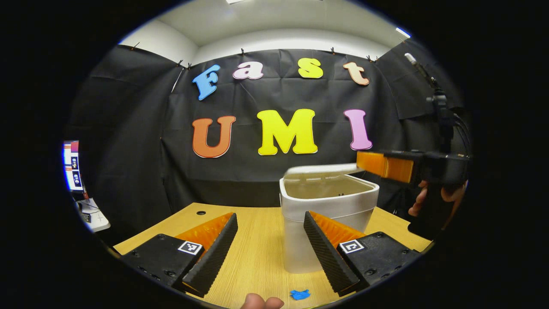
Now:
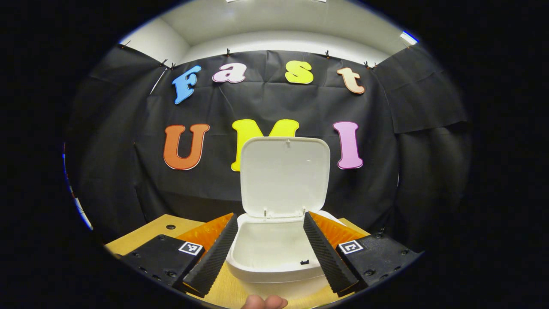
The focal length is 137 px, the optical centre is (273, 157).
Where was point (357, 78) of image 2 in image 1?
[361, 71]
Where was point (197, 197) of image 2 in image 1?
[227, 181]
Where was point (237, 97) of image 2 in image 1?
[258, 91]
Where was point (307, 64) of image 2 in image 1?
[316, 60]
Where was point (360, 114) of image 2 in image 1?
[367, 102]
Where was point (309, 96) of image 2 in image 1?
[321, 89]
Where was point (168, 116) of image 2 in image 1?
[193, 111]
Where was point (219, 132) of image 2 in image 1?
[245, 122]
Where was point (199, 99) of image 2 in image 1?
[222, 95]
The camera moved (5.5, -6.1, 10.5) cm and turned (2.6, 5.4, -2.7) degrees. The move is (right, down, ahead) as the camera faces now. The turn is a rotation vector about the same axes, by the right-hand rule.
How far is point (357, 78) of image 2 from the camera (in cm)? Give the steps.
In image 1: (361, 71)
Lens distortion: too large to triangulate
Depth ≈ 66.6 cm
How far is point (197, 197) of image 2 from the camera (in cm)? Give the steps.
In image 1: (227, 181)
Lens distortion: too large to triangulate
Depth ≈ 62.7 cm
